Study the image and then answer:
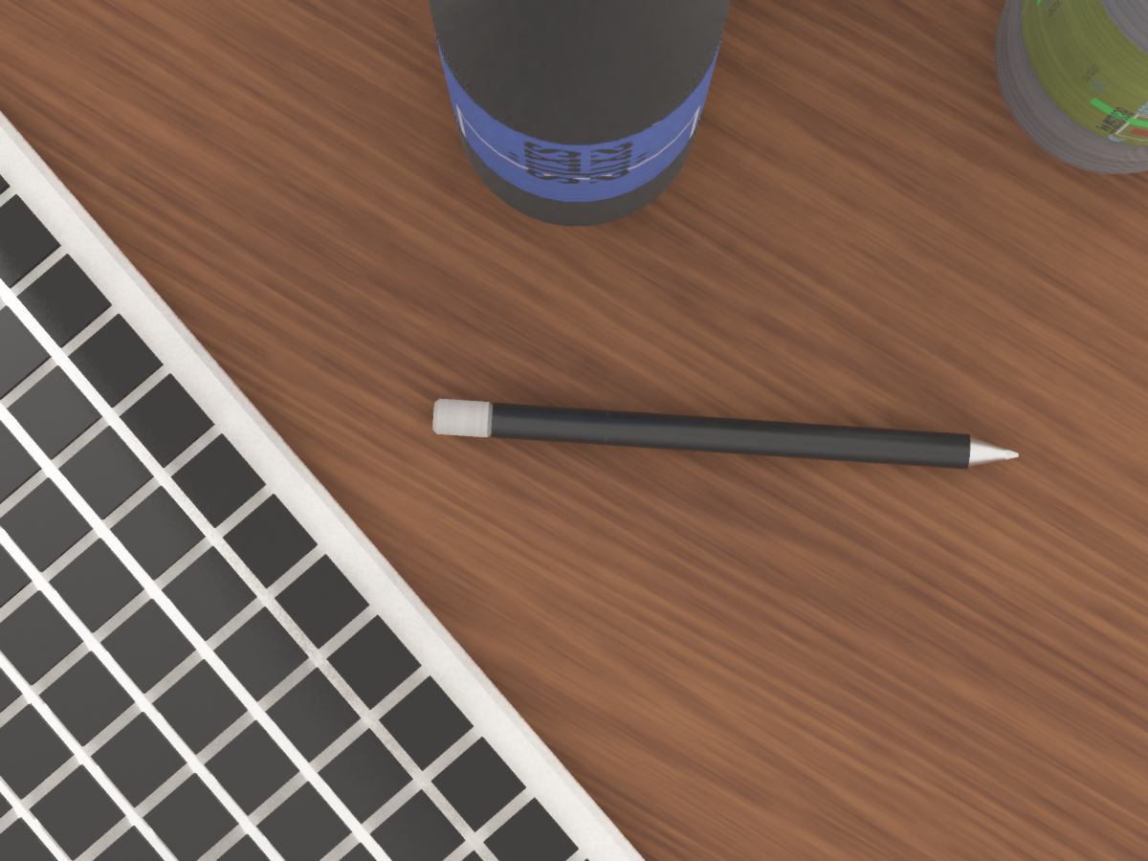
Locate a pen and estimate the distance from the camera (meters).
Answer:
(714,434), 0.642 meters

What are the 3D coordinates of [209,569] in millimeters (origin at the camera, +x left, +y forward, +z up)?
(86, 631, -33)

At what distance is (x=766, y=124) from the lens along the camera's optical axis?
65.6cm

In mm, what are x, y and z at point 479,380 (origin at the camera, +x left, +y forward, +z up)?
(23, 652, 12)

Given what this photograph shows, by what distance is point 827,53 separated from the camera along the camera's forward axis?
0.657m

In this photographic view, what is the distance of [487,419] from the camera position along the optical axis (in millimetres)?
642

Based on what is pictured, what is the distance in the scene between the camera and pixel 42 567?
63.1 cm

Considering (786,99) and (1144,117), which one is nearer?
(1144,117)

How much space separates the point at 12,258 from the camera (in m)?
0.636

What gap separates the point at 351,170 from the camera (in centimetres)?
65.5

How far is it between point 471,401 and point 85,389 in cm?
9.2

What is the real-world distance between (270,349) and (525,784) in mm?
123

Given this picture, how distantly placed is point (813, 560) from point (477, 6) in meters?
0.203

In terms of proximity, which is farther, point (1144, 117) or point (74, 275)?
point (74, 275)

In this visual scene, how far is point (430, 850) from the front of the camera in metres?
0.627

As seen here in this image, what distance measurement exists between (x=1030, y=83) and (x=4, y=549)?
0.874 ft

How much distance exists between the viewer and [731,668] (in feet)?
2.123
